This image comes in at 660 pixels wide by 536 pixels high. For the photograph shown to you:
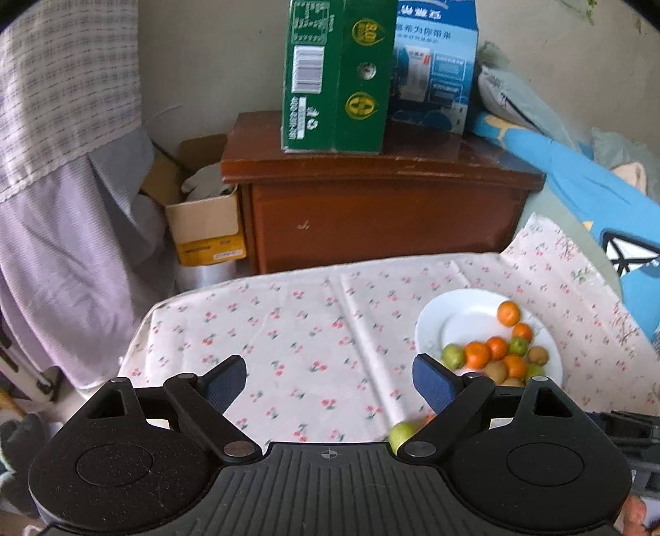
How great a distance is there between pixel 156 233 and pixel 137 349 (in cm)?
20.6

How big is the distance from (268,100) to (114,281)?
20.87 inches

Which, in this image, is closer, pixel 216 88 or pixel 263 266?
pixel 263 266

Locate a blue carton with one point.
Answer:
(433, 70)

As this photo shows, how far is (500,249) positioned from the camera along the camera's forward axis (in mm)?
511

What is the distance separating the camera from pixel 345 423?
27.3cm

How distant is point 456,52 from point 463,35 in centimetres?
4.4

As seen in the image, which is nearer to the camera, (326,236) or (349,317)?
(349,317)

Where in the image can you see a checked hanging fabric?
(62, 124)

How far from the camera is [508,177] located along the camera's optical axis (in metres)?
0.39

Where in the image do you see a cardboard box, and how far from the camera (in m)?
(204, 227), 0.493 m

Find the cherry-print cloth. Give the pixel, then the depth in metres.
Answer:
[314,330], 0.358 metres

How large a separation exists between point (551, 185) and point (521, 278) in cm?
17.0

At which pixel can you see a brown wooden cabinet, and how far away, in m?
(384, 215), 0.411 m

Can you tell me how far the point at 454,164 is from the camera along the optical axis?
361 mm

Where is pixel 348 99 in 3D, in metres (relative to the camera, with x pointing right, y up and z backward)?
(0.019, 0.200, -0.290)

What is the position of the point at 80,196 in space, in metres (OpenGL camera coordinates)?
(-0.358, 0.126, -0.318)

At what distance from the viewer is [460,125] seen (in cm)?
52.2

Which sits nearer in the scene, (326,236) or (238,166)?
(238,166)

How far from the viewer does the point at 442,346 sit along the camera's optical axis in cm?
33.8

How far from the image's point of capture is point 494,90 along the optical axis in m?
0.42

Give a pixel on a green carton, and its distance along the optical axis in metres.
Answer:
(334,78), 0.272 metres

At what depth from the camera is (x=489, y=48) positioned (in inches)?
21.54
